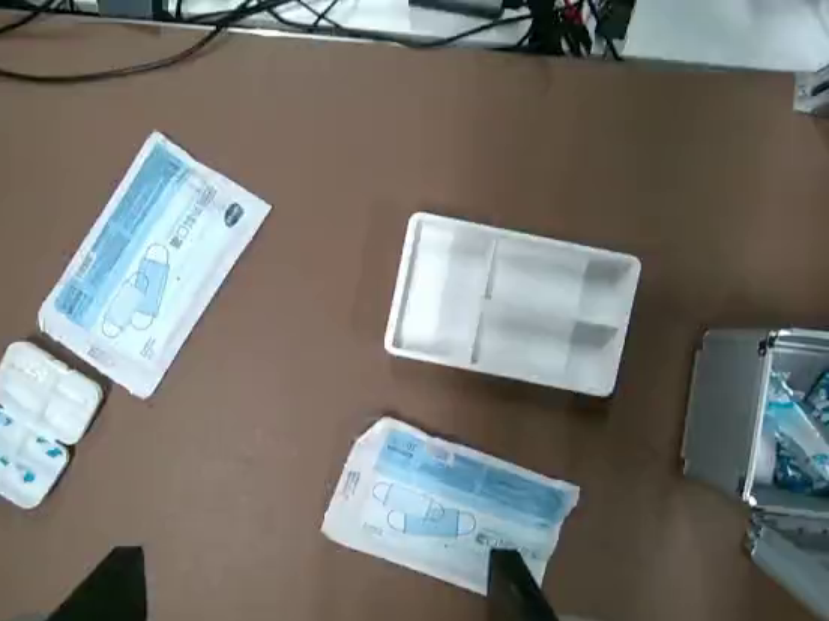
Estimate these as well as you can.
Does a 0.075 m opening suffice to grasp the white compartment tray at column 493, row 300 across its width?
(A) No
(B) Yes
A

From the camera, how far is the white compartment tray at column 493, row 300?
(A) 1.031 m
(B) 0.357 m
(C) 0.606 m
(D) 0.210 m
C

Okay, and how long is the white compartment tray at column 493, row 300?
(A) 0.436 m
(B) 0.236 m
B

